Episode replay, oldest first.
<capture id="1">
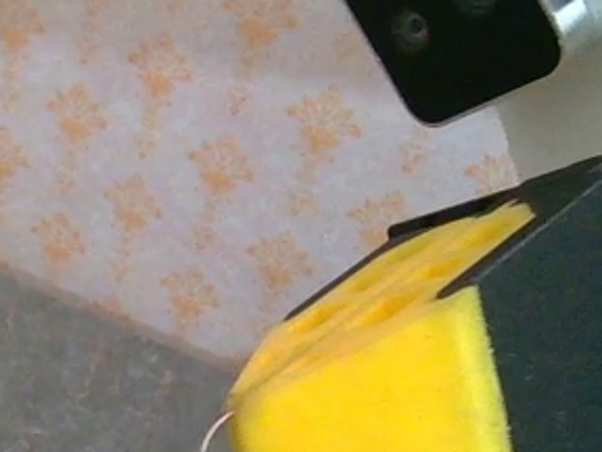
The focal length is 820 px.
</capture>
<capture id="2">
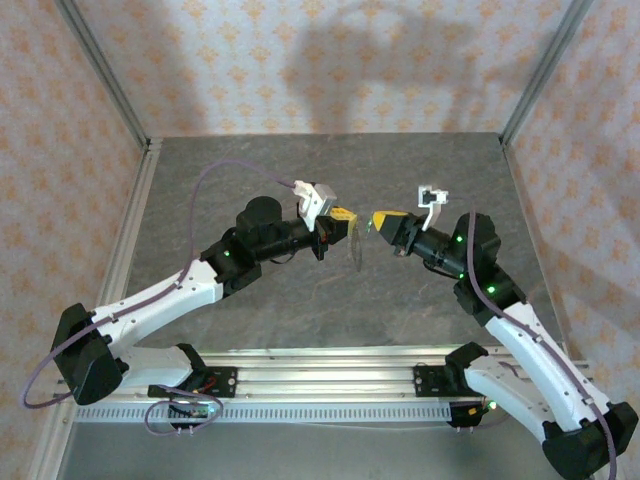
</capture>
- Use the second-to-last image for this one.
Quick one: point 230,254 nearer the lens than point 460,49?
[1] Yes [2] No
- 2
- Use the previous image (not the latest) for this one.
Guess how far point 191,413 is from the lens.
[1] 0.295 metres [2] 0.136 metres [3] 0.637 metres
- 3
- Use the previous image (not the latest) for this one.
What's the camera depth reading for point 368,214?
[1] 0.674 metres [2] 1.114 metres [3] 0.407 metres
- 1
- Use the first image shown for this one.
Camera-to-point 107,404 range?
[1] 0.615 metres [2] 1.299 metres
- 1
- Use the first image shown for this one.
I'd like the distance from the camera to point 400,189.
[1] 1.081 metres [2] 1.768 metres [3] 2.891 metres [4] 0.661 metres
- 4
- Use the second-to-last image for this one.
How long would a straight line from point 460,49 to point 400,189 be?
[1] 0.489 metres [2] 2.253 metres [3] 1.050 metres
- 1
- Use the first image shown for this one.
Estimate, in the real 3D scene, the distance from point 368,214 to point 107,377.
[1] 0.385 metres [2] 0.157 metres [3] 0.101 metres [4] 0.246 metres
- 4
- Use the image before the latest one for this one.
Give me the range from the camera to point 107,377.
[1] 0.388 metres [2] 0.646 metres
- 2
